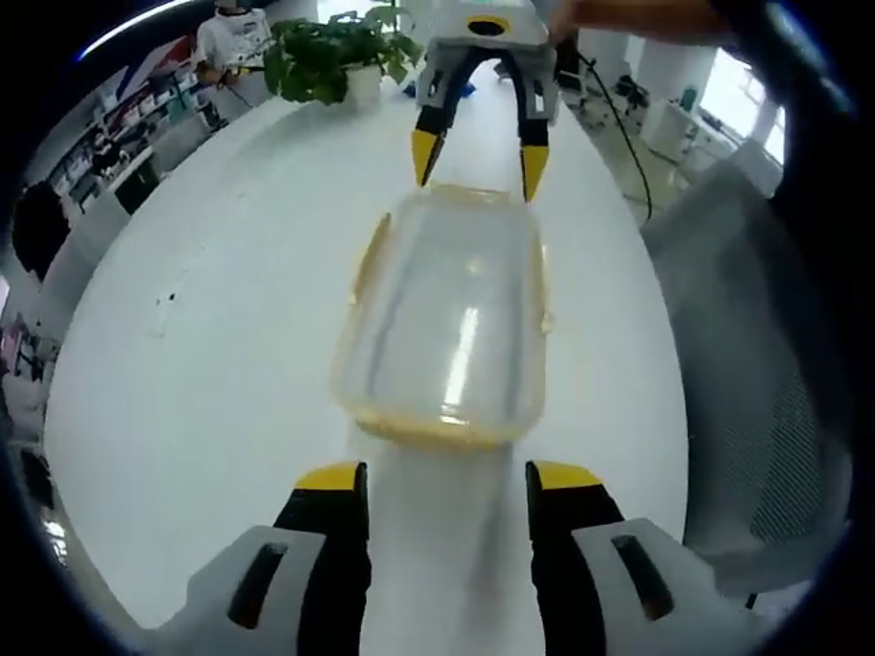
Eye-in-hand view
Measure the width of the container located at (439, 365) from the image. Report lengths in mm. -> 169mm
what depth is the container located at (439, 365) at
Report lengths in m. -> 0.219m
